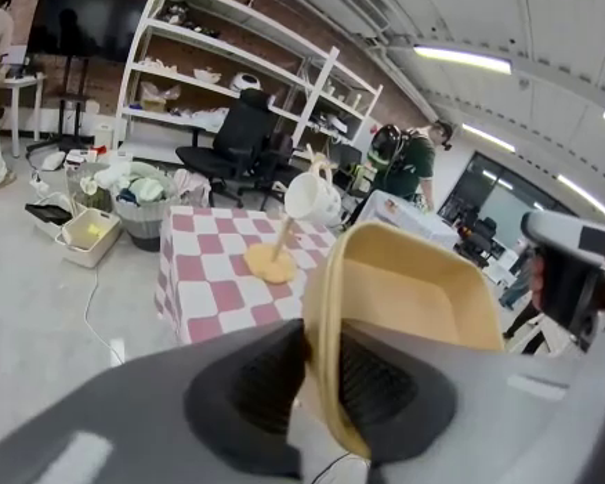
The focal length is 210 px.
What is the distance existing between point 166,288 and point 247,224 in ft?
1.129

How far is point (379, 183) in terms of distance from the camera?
1.908m

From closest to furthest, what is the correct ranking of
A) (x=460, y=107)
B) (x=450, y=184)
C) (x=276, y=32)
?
(x=276, y=32) → (x=460, y=107) → (x=450, y=184)

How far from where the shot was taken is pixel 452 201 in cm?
513.4

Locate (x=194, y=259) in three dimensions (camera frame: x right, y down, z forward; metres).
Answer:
(-0.267, 0.046, 0.483)

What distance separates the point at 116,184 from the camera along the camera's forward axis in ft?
2.695

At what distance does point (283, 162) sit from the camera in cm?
210.8

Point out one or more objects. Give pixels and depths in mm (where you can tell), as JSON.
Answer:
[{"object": "container", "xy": [409, 292]}, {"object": "white vessel", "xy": [308, 197], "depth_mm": 420}, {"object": "desk", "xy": [209, 270], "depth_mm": 482}]

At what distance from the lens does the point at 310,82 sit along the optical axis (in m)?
2.499

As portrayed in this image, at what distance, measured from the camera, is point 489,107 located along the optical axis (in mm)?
2458

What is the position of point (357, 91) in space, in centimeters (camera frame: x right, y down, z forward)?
(86.8, -237.6, 275.2)

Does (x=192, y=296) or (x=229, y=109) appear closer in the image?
(x=192, y=296)

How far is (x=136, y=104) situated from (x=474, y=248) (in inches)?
210.37

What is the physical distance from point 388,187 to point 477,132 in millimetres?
3628

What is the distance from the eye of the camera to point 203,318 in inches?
14.98

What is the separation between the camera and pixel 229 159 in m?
1.742

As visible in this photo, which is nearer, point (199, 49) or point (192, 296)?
point (192, 296)

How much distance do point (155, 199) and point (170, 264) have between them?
62.9 cm
